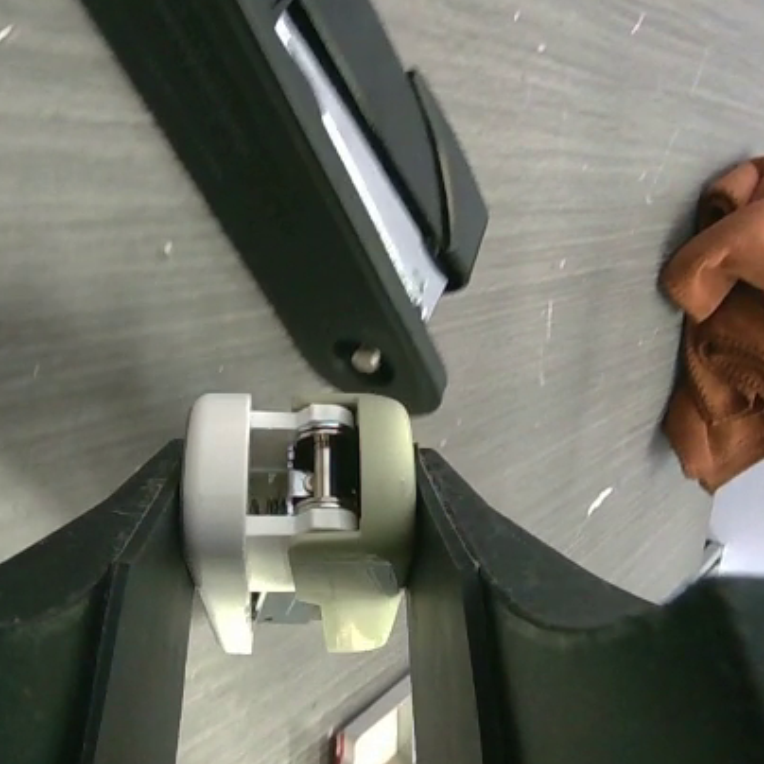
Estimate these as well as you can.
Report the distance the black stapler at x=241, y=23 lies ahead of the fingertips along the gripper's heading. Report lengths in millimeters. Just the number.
47

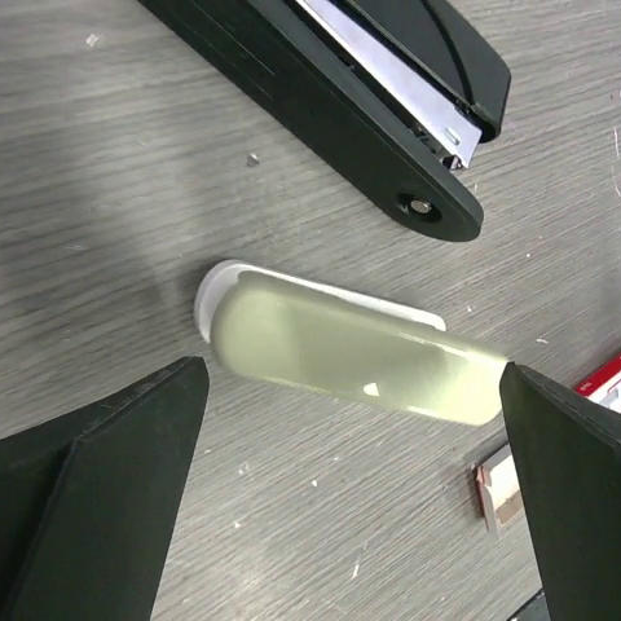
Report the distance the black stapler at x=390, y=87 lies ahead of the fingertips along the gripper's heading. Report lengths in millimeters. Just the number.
77

